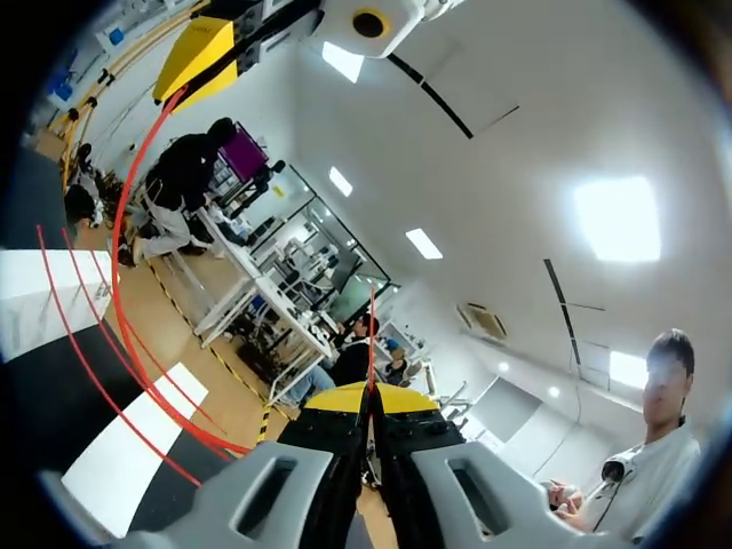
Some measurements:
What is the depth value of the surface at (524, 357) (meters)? 3.369 meters
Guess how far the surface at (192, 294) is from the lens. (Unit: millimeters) 1905 millimeters
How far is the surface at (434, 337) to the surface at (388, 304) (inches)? 48.5 inches
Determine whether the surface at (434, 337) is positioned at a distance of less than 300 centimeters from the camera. No
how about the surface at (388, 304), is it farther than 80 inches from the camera Yes
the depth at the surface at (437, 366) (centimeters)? 484.9 centimeters
